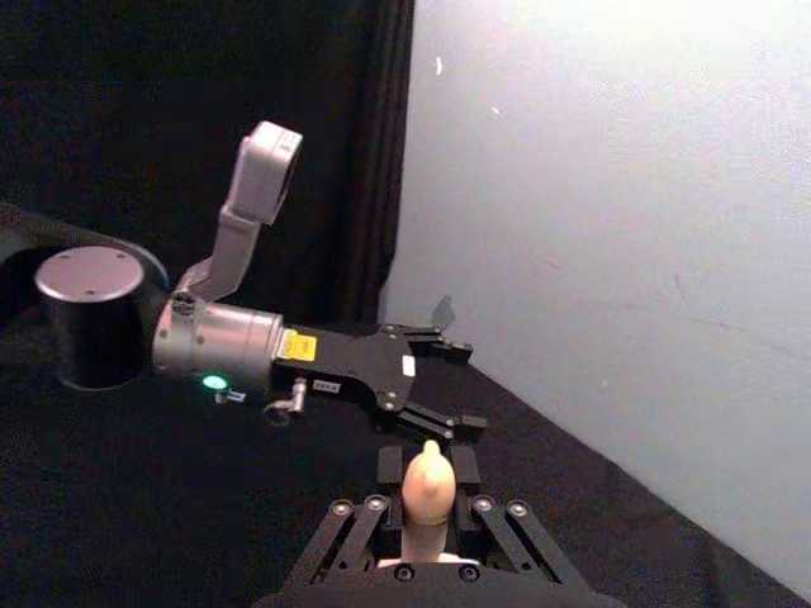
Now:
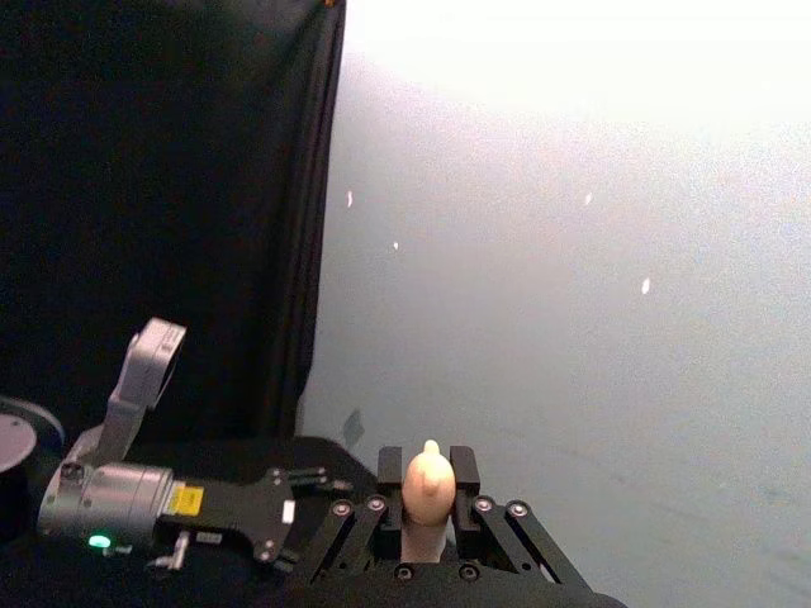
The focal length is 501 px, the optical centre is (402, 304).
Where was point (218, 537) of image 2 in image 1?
[336, 386]
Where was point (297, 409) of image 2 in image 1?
[379, 299]
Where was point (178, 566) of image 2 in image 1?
[298, 409]
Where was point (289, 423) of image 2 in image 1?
[372, 311]
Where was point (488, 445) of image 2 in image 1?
[606, 323]
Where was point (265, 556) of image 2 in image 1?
[389, 406]
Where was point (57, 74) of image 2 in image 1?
out of view
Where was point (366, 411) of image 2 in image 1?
[459, 296]
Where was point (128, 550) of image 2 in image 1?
[241, 398]
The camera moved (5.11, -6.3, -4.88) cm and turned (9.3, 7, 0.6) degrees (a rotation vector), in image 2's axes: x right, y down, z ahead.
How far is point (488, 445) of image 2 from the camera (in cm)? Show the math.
In image 1: (606, 323)
Lens distortion: small
Corrected for the turn = (606, 323) rotated by (-9.3, -7, -0.6) degrees = (541, 401)
Disparity in x = 541 - 488 = 53 px
Pixels from centre = 541 - 402 = 139 px
Depth = (focal length * move right - pixels from centre * move ahead) / disparity = (501 * 5.11 - 139 * (-4.88)) / 53 = (2560.11 - (-678.32)) / 53 = 3238.43 / 53 = 61.1 cm
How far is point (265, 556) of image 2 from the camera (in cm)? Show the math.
In image 1: (389, 406)
Lens distortion: small
Corrected for the turn = (389, 406) rotated by (-9.3, -7, -0.6) degrees = (327, 497)
Disparity in x = 327 - 265 = 62 px
Pixels from centre = 327 - 402 = -75 px
Depth = (focal length * move right - pixels from centre * move ahead) / disparity = (501 * 5.11 - (-75) * (-4.88)) / 62 = (2560.11 - 366) / 62 = 2194.11 / 62 = 35.4 cm
